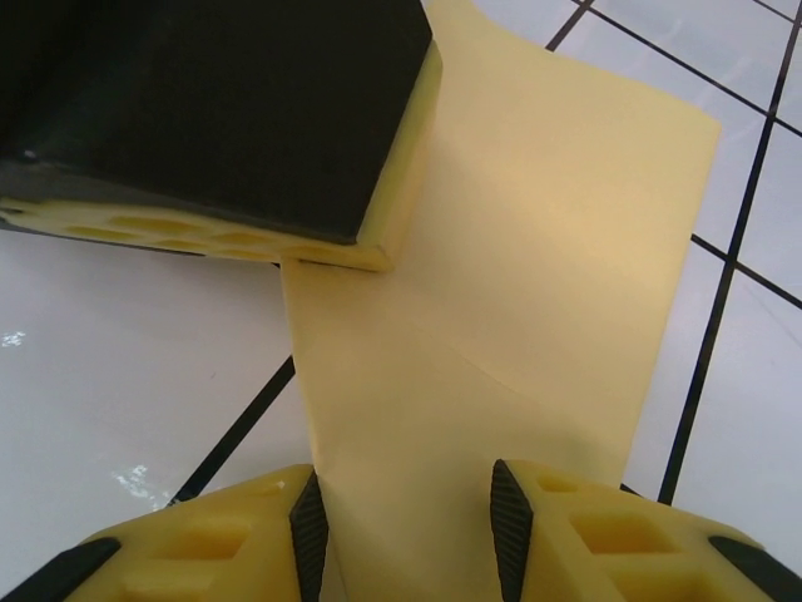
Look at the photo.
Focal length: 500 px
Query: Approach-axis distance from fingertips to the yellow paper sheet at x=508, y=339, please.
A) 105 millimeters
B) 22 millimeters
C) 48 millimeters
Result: C
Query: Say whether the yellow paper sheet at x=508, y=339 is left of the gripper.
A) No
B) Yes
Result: A
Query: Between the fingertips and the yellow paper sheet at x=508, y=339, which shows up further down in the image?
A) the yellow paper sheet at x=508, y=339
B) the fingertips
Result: B
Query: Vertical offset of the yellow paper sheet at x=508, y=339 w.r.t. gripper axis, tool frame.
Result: 5 millimeters up
